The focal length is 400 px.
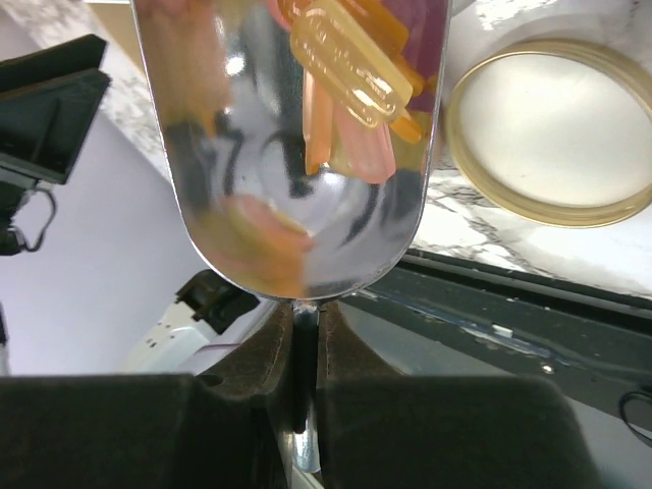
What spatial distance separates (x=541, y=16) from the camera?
5.26 inches

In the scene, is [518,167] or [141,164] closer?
[518,167]

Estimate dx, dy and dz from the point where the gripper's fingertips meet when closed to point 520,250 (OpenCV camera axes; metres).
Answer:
(0.119, -0.018, 0.086)

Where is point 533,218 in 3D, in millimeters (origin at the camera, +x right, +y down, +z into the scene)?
(100, -14, 195)

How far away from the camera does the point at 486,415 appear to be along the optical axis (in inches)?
1.26

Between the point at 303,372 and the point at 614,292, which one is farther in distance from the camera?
the point at 614,292

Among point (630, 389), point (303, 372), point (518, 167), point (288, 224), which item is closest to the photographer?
point (303, 372)

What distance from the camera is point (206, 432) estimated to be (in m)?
0.034

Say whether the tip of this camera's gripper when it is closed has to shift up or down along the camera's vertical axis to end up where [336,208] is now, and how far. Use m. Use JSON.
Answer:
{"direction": "up", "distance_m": 0.031}

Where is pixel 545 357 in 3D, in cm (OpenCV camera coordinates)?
(16.7, 8.5, 30.5)

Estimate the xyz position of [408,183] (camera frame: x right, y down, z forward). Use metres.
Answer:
(0.022, -0.018, 0.112)

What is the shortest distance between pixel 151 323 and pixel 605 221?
2.768 feet

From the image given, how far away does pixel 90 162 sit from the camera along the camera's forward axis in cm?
70.6

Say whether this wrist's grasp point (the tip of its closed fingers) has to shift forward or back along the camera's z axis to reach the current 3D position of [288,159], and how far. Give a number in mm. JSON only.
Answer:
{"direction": "back", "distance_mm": 39}

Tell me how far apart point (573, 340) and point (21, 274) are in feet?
2.650

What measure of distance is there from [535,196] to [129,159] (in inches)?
29.11

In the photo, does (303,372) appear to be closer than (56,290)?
Yes

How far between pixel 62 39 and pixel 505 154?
1.929 ft

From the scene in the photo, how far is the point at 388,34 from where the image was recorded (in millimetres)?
96

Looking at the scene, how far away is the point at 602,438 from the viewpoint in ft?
1.142

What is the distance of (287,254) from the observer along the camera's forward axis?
0.377 ft

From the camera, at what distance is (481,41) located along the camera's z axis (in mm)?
154

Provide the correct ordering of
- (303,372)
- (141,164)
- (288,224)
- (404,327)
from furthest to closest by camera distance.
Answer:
(141,164) > (404,327) > (288,224) > (303,372)

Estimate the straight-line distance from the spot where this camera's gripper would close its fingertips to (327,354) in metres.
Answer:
0.061

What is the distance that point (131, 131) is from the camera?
66.1cm

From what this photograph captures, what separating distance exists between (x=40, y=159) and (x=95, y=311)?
1.844ft

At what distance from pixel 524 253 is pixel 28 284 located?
787 mm
